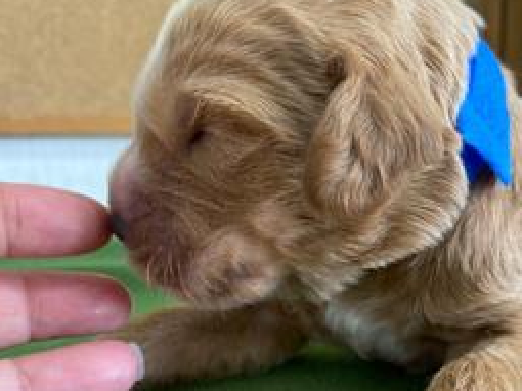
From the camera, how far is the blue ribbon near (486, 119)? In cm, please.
27.2 centimetres

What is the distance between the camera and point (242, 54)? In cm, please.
25.8 centimetres

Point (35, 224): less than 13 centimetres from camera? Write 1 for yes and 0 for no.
0

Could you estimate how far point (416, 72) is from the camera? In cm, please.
25.7 centimetres

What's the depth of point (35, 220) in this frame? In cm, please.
26.9 centimetres

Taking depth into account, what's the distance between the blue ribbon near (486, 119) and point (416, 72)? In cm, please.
2.4 centimetres

